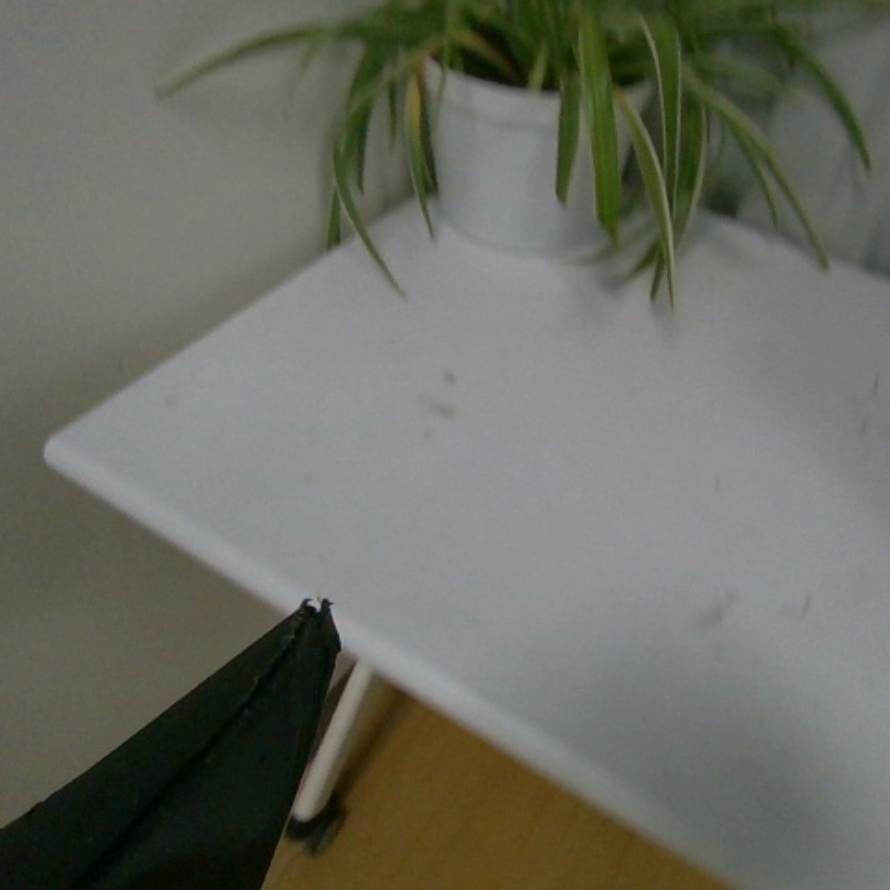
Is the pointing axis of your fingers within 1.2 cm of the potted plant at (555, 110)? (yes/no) no
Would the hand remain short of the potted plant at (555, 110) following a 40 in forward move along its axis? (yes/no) no
